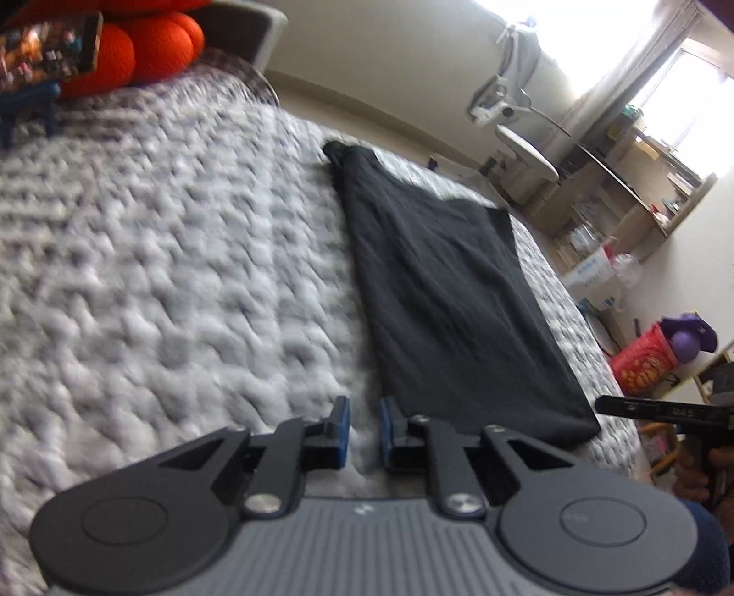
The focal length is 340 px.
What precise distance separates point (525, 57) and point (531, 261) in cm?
132.6

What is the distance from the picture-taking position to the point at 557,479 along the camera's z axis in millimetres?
61

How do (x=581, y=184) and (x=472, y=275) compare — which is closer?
(x=472, y=275)

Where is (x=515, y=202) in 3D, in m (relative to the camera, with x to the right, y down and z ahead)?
(1.107, -0.875, 2.202)

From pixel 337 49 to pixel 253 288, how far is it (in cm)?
211.5

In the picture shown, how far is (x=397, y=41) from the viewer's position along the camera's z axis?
1527mm

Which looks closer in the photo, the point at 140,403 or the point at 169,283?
the point at 140,403

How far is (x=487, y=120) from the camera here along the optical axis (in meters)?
1.283

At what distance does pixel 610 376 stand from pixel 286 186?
0.460m

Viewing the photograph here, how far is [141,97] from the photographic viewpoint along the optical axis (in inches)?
10.94

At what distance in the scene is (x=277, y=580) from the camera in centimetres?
4.1

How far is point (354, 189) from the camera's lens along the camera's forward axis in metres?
0.295

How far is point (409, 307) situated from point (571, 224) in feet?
8.040

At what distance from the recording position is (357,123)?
1774 mm

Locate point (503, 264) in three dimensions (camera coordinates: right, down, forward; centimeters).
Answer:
(15.4, -6.5, 35.0)

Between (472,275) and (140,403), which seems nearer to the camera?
(140,403)

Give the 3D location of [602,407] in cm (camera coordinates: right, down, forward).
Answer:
(23.1, 8.1, 26.5)

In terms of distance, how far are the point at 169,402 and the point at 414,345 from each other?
15.0 cm

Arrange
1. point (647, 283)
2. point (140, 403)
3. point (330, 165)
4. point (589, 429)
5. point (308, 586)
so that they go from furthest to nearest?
point (647, 283) → point (330, 165) → point (589, 429) → point (140, 403) → point (308, 586)

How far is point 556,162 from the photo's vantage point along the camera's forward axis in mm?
1919

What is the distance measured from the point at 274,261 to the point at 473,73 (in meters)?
2.268

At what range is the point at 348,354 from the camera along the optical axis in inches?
8.01

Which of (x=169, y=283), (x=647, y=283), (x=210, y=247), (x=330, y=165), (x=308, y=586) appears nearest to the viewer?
(x=308, y=586)
